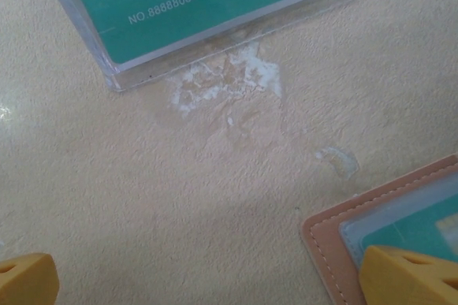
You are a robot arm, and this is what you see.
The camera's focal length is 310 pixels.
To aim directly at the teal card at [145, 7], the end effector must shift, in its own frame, up.
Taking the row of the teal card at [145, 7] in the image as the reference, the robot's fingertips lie below it.
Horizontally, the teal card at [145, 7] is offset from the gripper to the left.
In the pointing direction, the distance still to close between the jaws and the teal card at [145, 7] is 44 millimetres.
